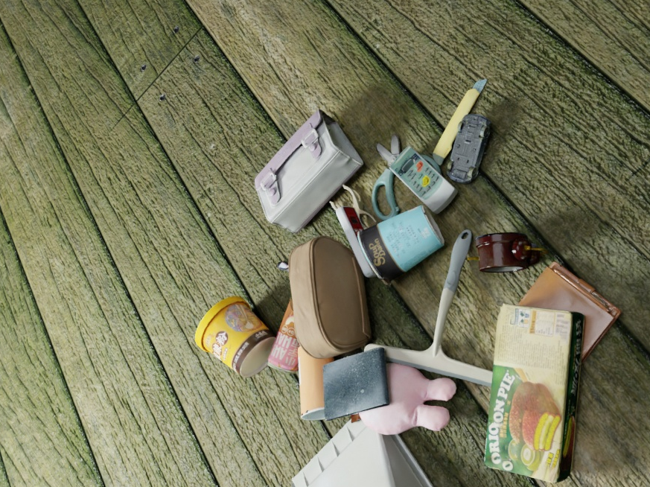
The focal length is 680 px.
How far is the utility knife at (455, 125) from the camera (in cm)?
120.9
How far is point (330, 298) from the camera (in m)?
1.12
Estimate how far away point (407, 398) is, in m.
1.07
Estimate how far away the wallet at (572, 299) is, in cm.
103.2
